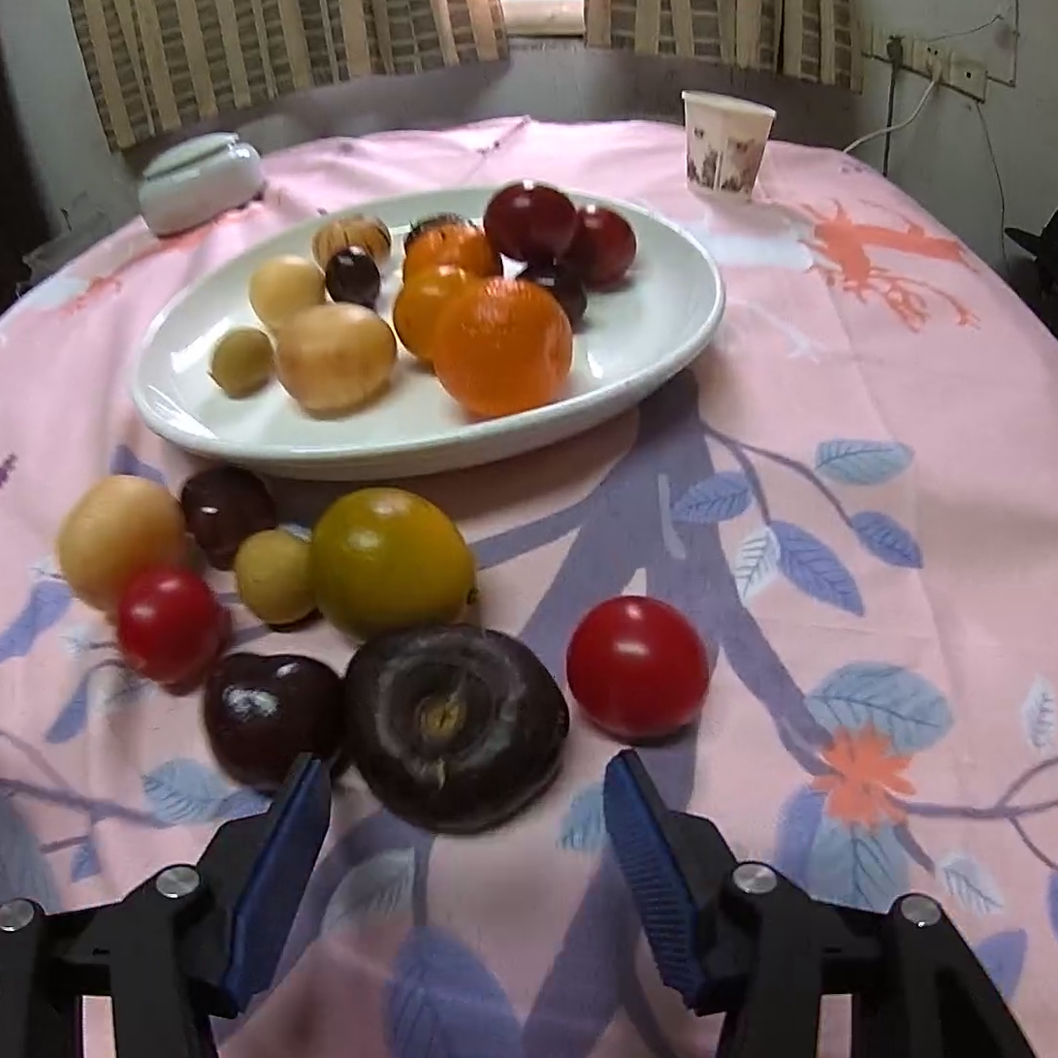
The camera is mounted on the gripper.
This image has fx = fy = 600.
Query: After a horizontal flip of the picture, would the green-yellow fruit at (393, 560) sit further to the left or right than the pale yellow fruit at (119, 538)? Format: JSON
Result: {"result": "left"}
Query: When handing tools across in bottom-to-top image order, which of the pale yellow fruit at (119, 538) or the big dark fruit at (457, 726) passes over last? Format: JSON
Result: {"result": "the pale yellow fruit"}
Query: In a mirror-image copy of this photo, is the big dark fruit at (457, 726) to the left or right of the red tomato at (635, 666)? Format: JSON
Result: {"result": "right"}
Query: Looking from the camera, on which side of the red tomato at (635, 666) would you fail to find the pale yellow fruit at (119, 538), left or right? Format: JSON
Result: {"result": "right"}
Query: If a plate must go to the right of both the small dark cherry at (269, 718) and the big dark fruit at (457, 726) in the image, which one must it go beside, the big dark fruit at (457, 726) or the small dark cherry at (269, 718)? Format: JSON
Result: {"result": "the big dark fruit"}
